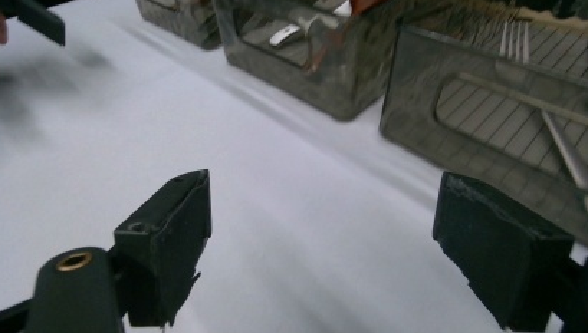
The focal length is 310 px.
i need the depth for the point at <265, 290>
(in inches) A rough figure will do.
about 6 inches
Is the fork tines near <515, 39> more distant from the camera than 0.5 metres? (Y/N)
N
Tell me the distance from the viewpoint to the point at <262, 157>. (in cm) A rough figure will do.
about 21 centimetres
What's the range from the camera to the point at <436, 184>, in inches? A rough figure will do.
about 7 inches
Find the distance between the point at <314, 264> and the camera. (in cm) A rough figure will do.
about 16 centimetres
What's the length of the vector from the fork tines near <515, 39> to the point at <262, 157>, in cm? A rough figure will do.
about 27 centimetres
